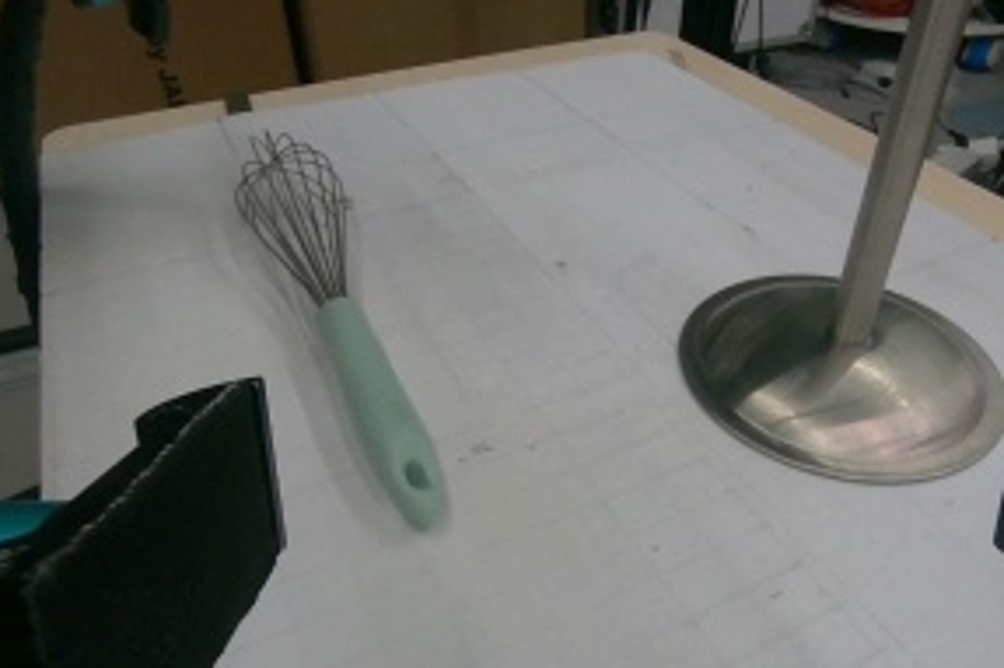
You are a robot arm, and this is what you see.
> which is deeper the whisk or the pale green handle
whisk
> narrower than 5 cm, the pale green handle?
yes
